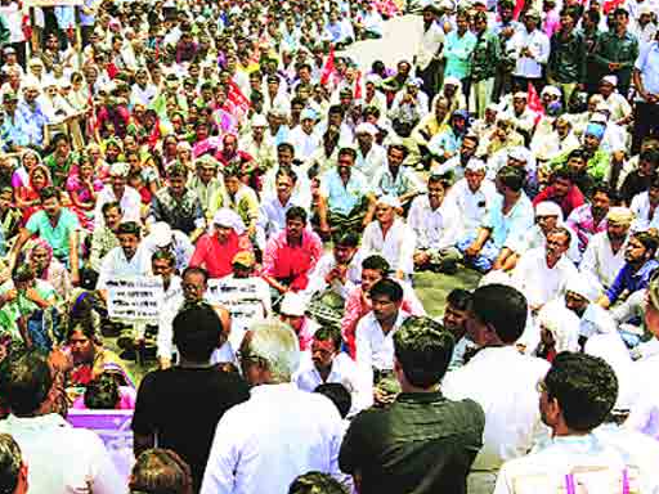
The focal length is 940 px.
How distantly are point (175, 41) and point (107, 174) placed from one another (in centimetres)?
749

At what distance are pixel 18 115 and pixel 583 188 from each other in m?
6.26

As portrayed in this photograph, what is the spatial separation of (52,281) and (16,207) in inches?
57.5

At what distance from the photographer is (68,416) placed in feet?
13.3

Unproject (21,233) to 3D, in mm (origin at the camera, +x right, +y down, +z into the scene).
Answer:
(-2417, -106, 7354)

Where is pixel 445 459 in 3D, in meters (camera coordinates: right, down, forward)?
(0.37, 0.67, 2.95)

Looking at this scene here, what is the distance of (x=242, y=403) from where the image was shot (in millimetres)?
3354

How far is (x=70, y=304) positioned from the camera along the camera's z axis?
6.23m

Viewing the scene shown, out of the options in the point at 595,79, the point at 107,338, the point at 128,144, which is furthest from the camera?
the point at 595,79

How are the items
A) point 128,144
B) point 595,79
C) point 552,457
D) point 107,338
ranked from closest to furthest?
point 552,457 < point 107,338 < point 128,144 < point 595,79

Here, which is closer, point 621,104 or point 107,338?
point 107,338

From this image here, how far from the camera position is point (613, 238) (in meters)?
6.51

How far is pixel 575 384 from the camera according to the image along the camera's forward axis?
274 centimetres

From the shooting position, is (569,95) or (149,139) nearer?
(149,139)

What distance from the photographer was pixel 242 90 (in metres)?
12.7

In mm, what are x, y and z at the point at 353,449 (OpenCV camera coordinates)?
(75, 643, 2981)

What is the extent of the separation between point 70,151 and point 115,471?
22.0ft

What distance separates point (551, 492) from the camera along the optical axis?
2656 mm

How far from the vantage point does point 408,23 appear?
25.2 meters

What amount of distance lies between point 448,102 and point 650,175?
404cm

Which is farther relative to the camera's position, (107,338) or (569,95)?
(569,95)

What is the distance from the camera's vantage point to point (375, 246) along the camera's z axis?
727 cm

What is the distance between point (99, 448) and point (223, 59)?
11.5 metres
